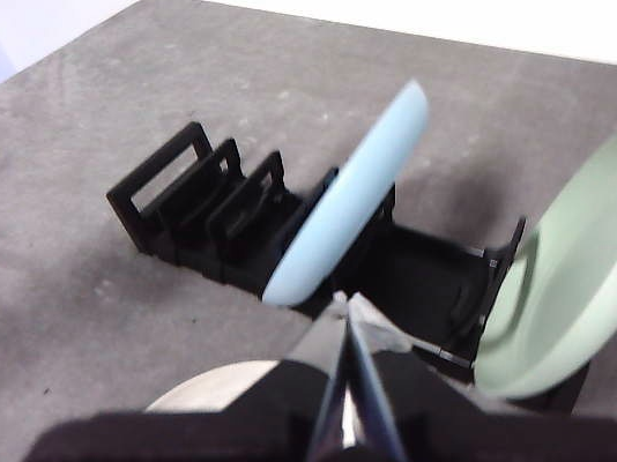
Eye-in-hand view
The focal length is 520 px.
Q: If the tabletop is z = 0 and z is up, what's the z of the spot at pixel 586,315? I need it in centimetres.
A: 15.2 centimeters.
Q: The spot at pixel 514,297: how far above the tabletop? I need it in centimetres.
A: 1.8 centimeters.
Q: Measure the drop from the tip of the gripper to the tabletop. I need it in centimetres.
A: 25.6 centimeters.
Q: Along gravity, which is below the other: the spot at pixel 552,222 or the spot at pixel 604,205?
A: The spot at pixel 552,222.
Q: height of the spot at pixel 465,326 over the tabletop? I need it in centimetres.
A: 2.7 centimeters.
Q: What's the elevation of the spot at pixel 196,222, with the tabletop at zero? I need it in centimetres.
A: 2.3 centimeters.
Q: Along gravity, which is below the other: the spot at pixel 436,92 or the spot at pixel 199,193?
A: The spot at pixel 436,92.
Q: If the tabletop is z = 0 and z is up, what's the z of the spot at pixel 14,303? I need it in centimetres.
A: 0.0 centimeters.
